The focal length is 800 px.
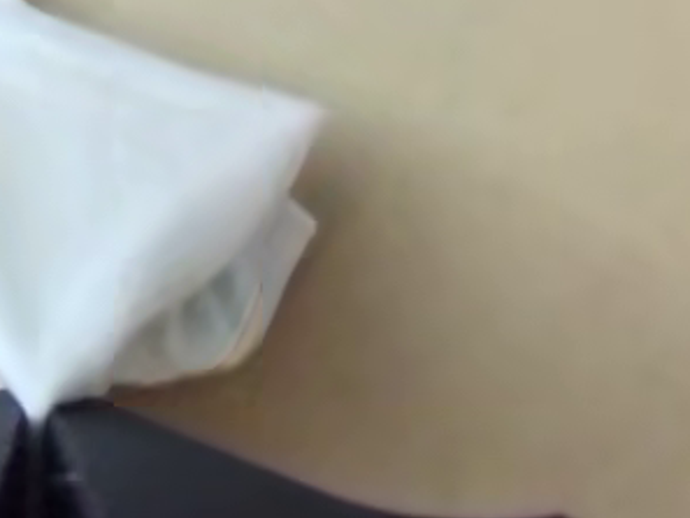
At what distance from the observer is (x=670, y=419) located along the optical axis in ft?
0.682

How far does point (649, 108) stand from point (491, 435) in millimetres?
105

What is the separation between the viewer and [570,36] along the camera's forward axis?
0.240 metres

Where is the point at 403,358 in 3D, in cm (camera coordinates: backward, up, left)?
(-22.6, -2.8, -1.7)

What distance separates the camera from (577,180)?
229 millimetres

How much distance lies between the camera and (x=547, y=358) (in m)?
0.218

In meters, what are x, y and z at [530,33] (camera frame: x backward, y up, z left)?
(-0.243, 0.067, -0.062)

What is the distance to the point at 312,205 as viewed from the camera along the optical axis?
243 mm

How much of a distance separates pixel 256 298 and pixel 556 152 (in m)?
0.102

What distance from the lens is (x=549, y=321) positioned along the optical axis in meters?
0.221

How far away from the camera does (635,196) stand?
225 mm

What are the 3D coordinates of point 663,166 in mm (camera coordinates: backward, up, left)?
(-225, 24, -98)

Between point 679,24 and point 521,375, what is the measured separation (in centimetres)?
11.9

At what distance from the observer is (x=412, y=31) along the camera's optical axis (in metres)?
0.250

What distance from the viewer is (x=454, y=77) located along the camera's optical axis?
0.244 m

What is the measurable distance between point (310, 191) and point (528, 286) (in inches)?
2.85

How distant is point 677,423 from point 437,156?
10.5cm

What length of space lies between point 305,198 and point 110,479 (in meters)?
0.184
